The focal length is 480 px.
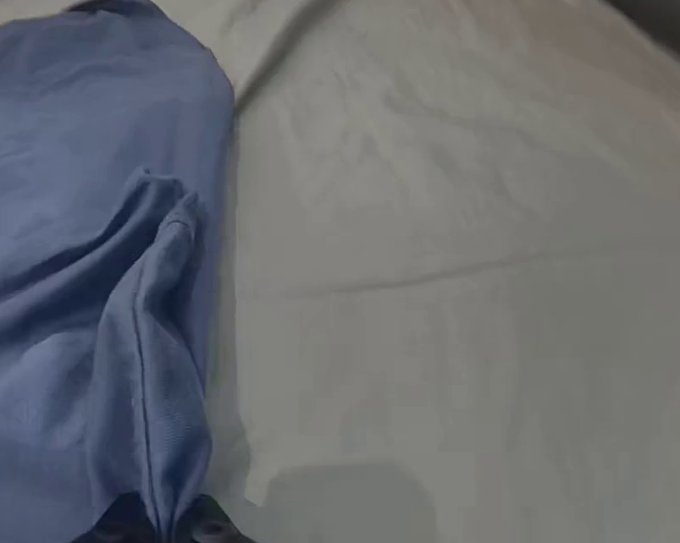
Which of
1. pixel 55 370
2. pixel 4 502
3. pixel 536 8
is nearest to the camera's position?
pixel 4 502

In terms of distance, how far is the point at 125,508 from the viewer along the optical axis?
0.085m

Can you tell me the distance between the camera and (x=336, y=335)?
0.167m

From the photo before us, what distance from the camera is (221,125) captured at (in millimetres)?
241

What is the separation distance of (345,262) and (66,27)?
30.9 centimetres

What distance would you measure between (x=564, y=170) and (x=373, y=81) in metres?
0.127

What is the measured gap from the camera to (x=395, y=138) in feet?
0.824

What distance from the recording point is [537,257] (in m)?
0.202

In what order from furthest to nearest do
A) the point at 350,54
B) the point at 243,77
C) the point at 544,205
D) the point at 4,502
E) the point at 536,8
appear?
the point at 536,8 > the point at 350,54 > the point at 243,77 > the point at 544,205 > the point at 4,502

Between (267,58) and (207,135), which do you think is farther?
(267,58)

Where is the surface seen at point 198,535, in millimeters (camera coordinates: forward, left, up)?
(77, 23, -49)

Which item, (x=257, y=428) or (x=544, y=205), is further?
(x=544, y=205)

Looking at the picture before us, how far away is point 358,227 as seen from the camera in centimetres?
20.4

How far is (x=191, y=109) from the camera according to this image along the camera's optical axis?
0.247 metres

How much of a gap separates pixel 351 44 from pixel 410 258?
0.215 m

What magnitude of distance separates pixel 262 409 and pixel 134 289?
0.187 ft

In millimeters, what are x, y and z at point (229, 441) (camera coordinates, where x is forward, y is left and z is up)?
(140, 32, -53)

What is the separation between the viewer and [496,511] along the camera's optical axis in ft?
0.433

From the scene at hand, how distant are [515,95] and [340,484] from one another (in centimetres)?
26.6

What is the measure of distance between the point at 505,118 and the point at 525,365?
0.549ft

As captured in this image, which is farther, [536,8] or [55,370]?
[536,8]

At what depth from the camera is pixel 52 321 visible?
0.151m

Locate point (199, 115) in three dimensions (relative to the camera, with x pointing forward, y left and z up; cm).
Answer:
(24.4, 7.2, 8.6)
